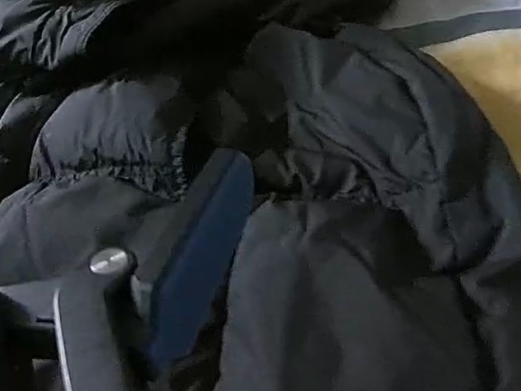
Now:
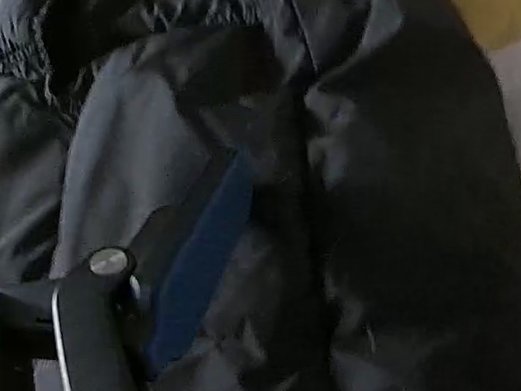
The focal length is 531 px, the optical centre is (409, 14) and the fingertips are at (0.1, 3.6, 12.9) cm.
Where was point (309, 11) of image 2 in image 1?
[458, 219]
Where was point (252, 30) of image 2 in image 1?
[394, 214]
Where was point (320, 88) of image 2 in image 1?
[477, 282]
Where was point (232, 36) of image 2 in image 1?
[385, 220]
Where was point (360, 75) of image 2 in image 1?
[506, 279]
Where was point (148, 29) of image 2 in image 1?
[286, 184]
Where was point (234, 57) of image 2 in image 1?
[387, 237]
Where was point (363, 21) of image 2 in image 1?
[496, 234]
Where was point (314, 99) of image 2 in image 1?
[473, 289]
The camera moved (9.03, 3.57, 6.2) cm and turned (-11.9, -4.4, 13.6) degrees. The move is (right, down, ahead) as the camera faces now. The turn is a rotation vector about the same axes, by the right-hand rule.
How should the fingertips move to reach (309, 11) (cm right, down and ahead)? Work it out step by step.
Same point in image 1: (458, 219)
Lens distortion: large, but it mostly cancels out here
Corrected for the turn = (458, 219) rotated by (11.9, 4.4, -13.6) degrees = (528, 82)
Parallax in x = 528 - 309 = 219 px
Pixels from centre = 528 - 409 = 119 px
Depth = (focal length * move right - pixels from centre * move ahead) / parallax = (531 * 9.03 - 119 * 6.2) / 219 = (4794.93 - 737.8) / 219 = 4057.13 / 219 = 18.5 cm
Right of the camera = (x - centre x) * depth / focal length = (309 - 409) * 18.5 / 531 = -3.5 cm
Down from the camera = (y - centre y) * depth / focal length = (11 - 14) * 18.5 / 531 = -0.1 cm
Offset = (right, down, depth) - fingertips = (-3.5, -0.1, 18.5) - (0.1, 3.6, 12.9) = (-3.6, -3.7, 5.6) cm
If I closed now, would that point be between the fingertips? no
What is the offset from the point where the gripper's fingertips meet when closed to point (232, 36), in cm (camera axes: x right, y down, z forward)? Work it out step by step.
Same point in image 1: (385, 220)
Lens distortion: large, but it mostly cancels out here
Corrected for the turn = (385, 220) rotated by (11.9, 4.4, -13.6) degrees = (460, 97)
Parallax in x = 460 - 232 = 228 px
Pixels from centre = 460 - 409 = 51 px
Depth = (focal length * move right - pixels from centre * move ahead) / parallax = (531 * 9.03 - 51 * 6.2) / 228 = (4794.93 - 316.2) / 228 = 4478.73 / 228 = 19.6 cm
Right of the camera ~ -6.8 cm
Down from the camera ~ 0.9 cm
Offset = (right, down, depth) - fingertips = (-6.8, 0.9, 19.6) - (0.1, 3.6, 12.9) = (-6.9, -2.7, 6.7) cm
If I closed now, would that point be between the fingertips? no
